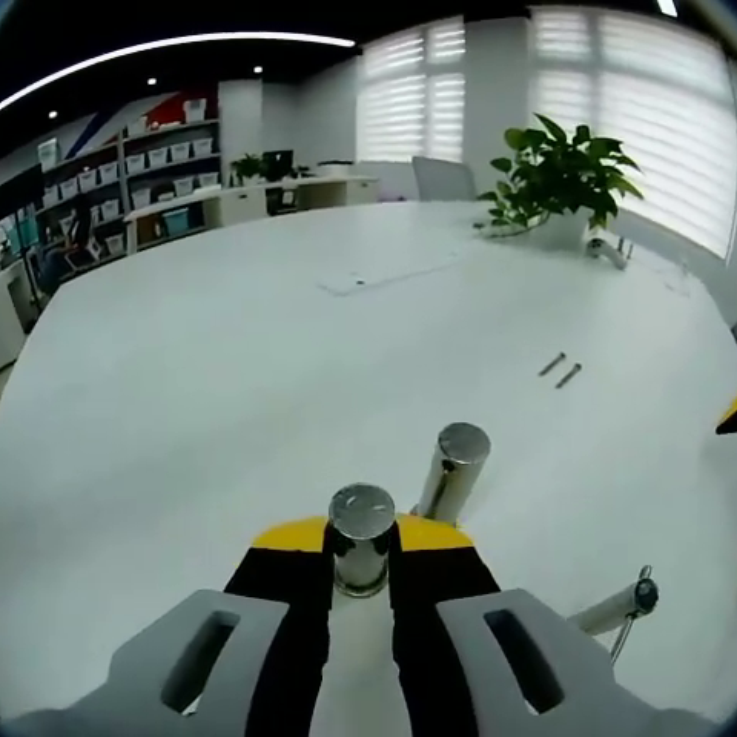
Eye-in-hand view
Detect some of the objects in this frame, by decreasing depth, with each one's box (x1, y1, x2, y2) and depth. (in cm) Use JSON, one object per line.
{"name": "white storage bin", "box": [174, 177, 193, 197], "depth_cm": 355.2}
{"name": "white storage bin", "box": [192, 138, 213, 157], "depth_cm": 336.3}
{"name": "white storage bin", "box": [147, 147, 167, 167], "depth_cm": 309.3}
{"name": "white storage bin", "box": [101, 200, 120, 223], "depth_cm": 309.2}
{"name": "white storage bin", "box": [126, 154, 146, 175], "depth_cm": 295.8}
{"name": "gray chair", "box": [413, 157, 478, 201], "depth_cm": 119.4}
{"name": "green potted plant", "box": [476, 115, 643, 249], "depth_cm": 57.6}

